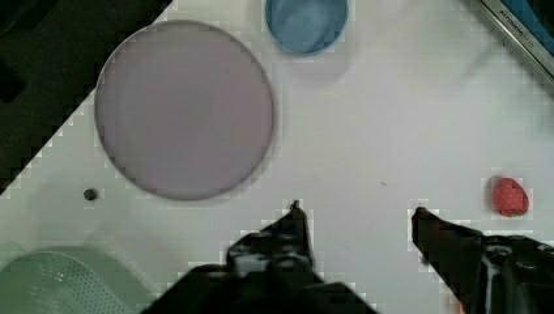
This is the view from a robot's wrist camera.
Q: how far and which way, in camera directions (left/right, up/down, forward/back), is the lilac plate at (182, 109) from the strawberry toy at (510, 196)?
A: left 43.1 cm / up 11.4 cm / back 2.1 cm
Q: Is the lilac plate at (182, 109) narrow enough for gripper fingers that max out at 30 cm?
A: yep
